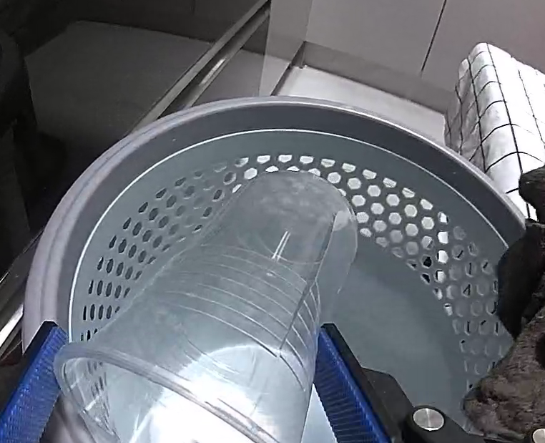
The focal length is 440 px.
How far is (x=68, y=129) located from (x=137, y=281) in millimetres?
109

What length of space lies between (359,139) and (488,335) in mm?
145

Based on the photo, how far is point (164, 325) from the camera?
8.8cm

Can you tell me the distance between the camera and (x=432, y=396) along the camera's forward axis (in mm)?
269

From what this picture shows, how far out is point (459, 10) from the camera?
3.198 feet

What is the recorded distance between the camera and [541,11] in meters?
0.888

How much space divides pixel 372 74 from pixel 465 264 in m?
1.032

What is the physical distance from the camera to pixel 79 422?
109mm

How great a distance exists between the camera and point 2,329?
0.228 metres

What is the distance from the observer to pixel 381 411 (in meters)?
0.083

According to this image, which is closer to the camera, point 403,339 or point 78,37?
point 78,37

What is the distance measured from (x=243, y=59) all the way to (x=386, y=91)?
0.728m

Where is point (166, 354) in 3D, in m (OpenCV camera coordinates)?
(-0.020, 0.027, 0.083)

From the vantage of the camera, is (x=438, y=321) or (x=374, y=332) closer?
(x=438, y=321)

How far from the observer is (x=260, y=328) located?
0.096 metres

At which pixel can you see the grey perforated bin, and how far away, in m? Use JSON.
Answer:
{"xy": [403, 168], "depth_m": 0.269}

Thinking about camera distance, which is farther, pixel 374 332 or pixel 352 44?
pixel 352 44

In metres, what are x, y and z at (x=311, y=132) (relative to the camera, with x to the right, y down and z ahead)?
(0.025, -0.055, 0.270)

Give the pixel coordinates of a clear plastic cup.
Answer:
(217,333)
